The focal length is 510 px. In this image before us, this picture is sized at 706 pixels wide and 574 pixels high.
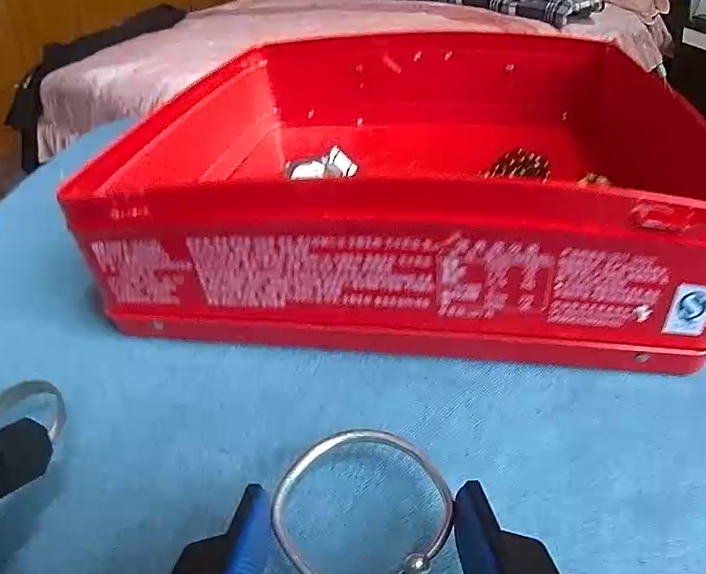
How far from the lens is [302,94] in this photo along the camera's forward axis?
344mm

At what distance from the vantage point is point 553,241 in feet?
0.435

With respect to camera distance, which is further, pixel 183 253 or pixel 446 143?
pixel 446 143

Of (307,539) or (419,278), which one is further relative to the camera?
(419,278)

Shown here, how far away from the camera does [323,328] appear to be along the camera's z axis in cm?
17.0

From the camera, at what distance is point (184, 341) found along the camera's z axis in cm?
19.2

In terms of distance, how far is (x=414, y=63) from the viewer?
1.034ft

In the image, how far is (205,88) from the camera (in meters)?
0.266

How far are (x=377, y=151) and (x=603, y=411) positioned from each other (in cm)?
21.6

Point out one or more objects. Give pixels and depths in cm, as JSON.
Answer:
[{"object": "bead clasp", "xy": [362, 526], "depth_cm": 12.6}]

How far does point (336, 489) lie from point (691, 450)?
11.2cm

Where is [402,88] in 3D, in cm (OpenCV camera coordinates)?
(3.2, -13.6, 32.8)

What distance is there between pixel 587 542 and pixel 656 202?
92 mm

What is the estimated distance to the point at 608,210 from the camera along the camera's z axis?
12.2cm

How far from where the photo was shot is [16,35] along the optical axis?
7.194 feet

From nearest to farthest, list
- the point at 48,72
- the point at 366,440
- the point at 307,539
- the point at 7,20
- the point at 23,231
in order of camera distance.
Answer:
the point at 307,539 < the point at 366,440 < the point at 23,231 < the point at 48,72 < the point at 7,20

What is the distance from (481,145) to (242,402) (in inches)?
8.88

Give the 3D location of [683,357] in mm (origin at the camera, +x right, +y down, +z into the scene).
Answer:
(112, 20, 145)
